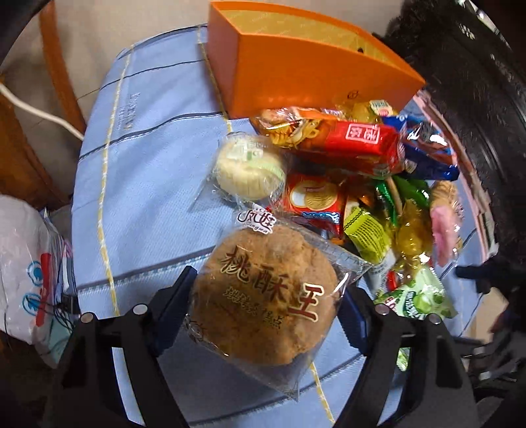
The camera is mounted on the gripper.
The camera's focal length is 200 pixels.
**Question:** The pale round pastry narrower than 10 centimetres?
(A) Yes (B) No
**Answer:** A

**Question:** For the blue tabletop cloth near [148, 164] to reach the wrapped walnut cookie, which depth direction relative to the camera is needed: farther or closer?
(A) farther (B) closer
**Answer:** B

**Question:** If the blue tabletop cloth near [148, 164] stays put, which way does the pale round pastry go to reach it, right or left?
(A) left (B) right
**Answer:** A

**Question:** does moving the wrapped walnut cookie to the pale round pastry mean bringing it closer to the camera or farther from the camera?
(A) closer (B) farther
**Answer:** B

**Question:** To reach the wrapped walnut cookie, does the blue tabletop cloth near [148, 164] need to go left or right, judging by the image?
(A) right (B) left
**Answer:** A

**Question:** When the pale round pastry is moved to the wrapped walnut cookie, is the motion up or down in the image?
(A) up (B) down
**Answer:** B

